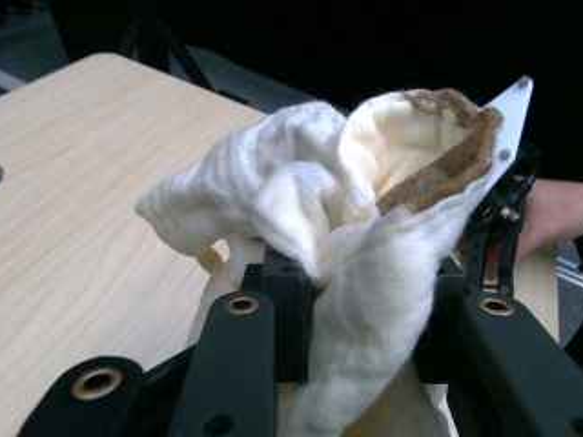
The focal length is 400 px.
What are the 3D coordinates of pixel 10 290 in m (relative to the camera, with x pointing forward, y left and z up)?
(0.291, 0.201, -0.052)

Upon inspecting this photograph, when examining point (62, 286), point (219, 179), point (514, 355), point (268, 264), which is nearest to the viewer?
point (514, 355)

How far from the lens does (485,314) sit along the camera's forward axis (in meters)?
0.070

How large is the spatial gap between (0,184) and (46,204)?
4.8 centimetres

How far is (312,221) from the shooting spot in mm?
92

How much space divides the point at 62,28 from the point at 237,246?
5.153 feet

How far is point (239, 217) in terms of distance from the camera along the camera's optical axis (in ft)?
0.344

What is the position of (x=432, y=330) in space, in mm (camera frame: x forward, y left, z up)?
(80, -29, -23)

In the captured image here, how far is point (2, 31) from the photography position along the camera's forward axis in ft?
5.949

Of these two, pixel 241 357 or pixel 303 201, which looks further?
pixel 303 201

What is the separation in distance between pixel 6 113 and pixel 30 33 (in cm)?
181.8

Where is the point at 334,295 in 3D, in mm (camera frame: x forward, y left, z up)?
(78, -9, -15)

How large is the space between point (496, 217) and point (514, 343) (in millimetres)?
257

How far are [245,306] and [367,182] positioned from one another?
0.037 meters

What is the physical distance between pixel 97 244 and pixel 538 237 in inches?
14.22

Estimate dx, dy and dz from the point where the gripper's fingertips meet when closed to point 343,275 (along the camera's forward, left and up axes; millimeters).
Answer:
(-36, 5, -4)

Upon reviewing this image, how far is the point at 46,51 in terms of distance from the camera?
69.07 inches

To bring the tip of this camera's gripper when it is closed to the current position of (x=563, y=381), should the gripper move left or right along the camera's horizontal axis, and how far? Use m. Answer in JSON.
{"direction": "right", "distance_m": 0.023}

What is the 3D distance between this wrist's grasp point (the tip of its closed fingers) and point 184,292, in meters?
0.223

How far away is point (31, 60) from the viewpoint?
169.7cm

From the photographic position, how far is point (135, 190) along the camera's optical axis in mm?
372

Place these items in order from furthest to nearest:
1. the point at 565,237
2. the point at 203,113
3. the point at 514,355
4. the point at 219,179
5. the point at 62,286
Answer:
the point at 203,113
the point at 565,237
the point at 62,286
the point at 219,179
the point at 514,355

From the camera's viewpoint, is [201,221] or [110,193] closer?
[201,221]

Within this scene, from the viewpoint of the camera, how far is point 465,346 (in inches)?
2.75

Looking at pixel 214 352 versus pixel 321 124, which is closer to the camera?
pixel 214 352

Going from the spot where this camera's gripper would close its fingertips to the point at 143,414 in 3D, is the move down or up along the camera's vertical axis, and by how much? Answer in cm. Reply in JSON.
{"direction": "down", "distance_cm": 2.2}

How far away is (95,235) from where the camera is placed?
0.332m
